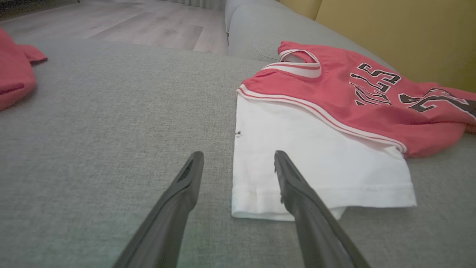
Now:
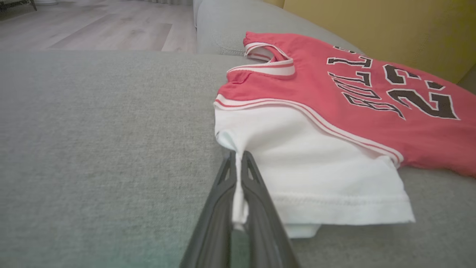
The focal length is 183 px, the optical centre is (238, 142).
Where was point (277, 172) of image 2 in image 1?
[349, 174]
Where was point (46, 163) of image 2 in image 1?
[147, 141]
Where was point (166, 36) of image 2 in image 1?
[197, 38]
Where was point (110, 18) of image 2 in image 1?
[146, 16]
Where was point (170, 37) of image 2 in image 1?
[201, 39]
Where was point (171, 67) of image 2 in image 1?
[231, 69]
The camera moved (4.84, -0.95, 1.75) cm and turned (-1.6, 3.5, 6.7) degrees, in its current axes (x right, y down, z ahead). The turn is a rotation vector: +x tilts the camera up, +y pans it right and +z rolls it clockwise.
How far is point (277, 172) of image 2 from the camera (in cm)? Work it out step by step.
In image 1: (349, 174)
Lens distortion: small
Corrected for the turn = (349, 174) rotated by (1.6, -3.5, -6.7) degrees = (336, 156)
Disparity in x = 336 - 277 = 59 px
Pixels from centre = 336 - 238 = 98 px
Depth = (focal length * move right - pixels from centre * move ahead) / disparity = (183 * 4.84 - 98 * 1.75) / 59 = (885.72 - 171.5) / 59 = 714.22 / 59 = 12.1 cm
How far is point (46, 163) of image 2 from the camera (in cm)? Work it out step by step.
In image 1: (147, 141)
Lens distortion: too large to triangulate
Depth by eye: about 11.1 cm
